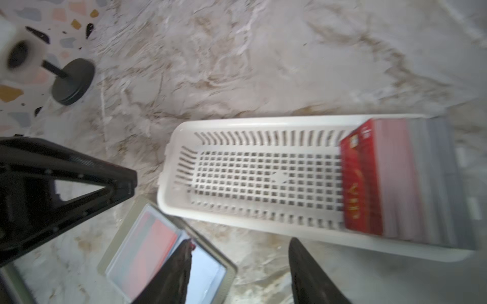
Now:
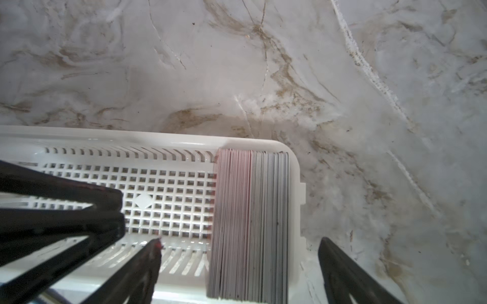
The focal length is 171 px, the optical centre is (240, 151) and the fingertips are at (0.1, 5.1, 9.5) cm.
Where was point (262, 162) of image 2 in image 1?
[419, 126]
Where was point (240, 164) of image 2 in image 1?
[396, 128]
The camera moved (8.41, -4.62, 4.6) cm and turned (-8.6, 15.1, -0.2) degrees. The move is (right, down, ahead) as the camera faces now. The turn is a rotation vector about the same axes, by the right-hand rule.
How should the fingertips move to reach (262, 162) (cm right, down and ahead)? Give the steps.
Match in image 1: (419, 126)
Lens distortion: small
Without the rotation = (419, 126) rotated by (8.6, -15.1, 0.2) degrees = (347, 107)
Disparity in x = 347 - 262 = 85 px
Pixels from centre = 347 - 240 = 107 px
Depth = (focal length × move right - pixels from centre × move ahead) / disparity = (171 × 8.41 - 107 × 4.6) / 85 = (1438.11 - 492.2) / 85 = 945.91 / 85 = 11.1 cm
Right of the camera = (x - centre x) × depth / focal length = (262 - 240) × 11.1 / 171 = 1.4 cm
Down from the camera = (y - centre y) × depth / focal length = (162 - 151) × 11.1 / 171 = 0.7 cm
Offset = (right, down, depth) - fingertips = (1.4, 0.7, 11.1) - (0.1, 5.1, 9.5) = (1.3, -4.4, 1.6) cm
Between the fingers? no
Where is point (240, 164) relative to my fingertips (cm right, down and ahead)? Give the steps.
Match in image 1: (396, 128)
Lens distortion: small
Without the rotation = (396, 128) rotated by (8.6, -15.1, 0.2) degrees = (331, 108)
Disparity in x = 331 - 240 = 91 px
Pixels from centre = 331 - 240 = 91 px
Depth = (focal length × move right - pixels from centre × move ahead) / disparity = (171 × 8.41 - 91 × 4.6) / 91 = (1438.11 - 418.6) / 91 = 1019.51 / 91 = 11.2 cm
Right of the camera = (x - centre x) × depth / focal length = (240 - 240) × 11.2 / 171 = 0.0 cm
Down from the camera = (y - centre y) × depth / focal length = (164 - 151) × 11.2 / 171 = 0.9 cm
Offset = (right, down, depth) - fingertips = (0.0, 0.9, 11.2) - (0.1, 5.1, 9.5) = (-0.1, -4.2, 1.7) cm
Between the fingers? no
